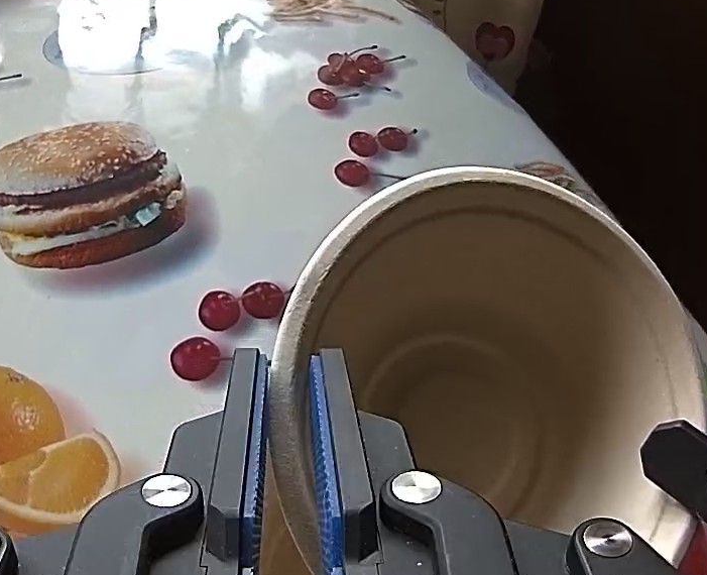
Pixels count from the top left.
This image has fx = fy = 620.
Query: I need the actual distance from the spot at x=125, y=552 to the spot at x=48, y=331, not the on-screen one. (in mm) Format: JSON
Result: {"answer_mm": 181}
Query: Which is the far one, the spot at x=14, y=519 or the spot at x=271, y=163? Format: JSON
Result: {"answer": "spot at x=271, y=163"}
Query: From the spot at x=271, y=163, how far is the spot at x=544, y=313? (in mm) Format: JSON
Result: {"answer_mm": 176}
